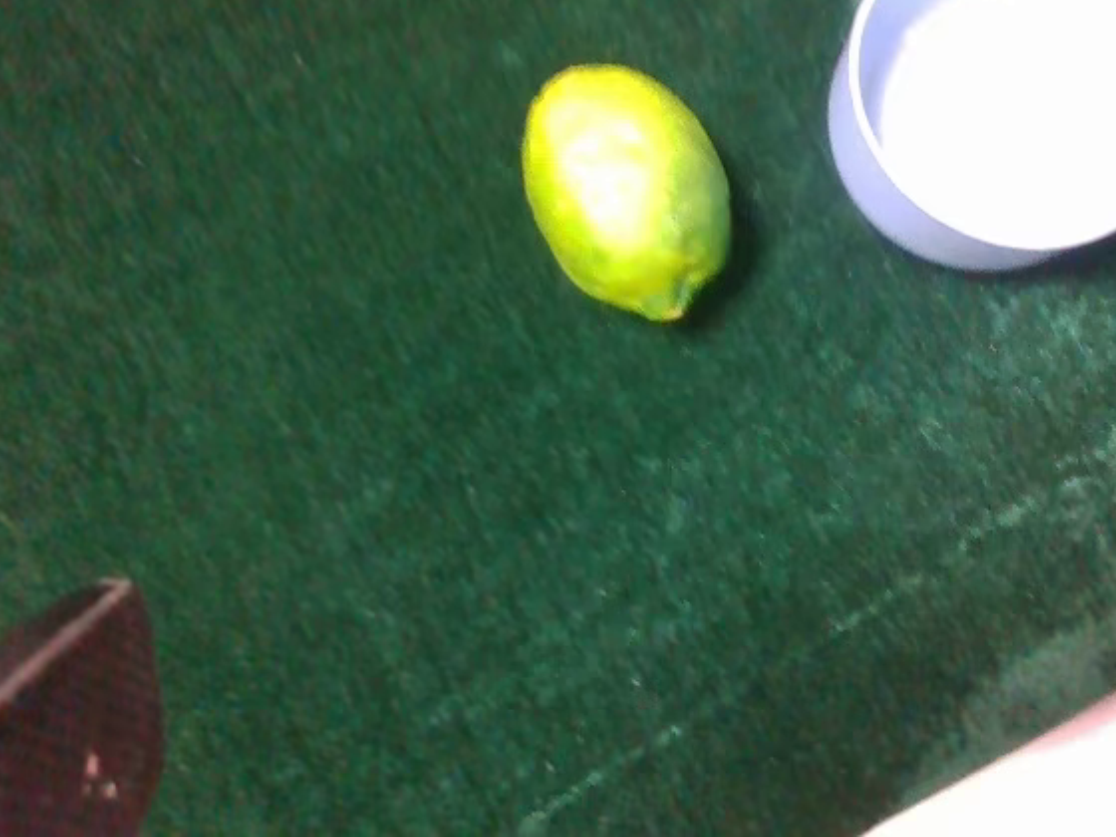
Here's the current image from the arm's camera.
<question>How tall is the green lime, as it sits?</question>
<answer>5.8 centimetres</answer>
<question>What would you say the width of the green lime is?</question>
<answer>5.9 centimetres</answer>
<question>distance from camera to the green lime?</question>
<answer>36.7 centimetres</answer>
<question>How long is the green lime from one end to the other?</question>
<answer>8.7 centimetres</answer>
